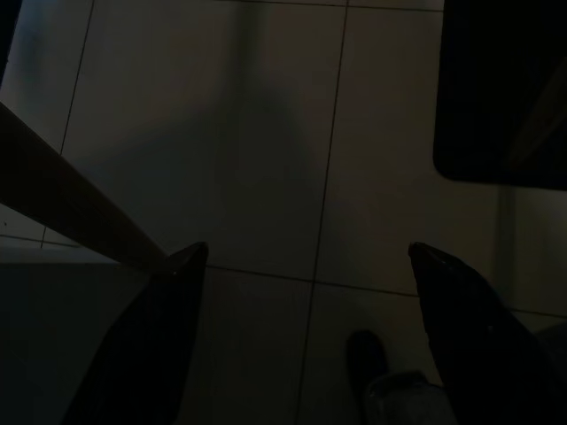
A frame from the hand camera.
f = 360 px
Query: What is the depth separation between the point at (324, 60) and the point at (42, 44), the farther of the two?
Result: About 108 millimeters
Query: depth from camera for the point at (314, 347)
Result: About 642 millimeters
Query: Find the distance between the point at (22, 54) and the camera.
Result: About 821 millimeters
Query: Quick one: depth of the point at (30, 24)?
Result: About 829 millimeters
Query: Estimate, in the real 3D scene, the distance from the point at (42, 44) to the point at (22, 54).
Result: About 53 millimeters
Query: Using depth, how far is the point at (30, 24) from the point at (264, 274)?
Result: About 808 millimeters
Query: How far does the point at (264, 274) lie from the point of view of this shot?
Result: About 670 millimeters
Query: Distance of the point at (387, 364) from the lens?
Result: About 620 millimeters
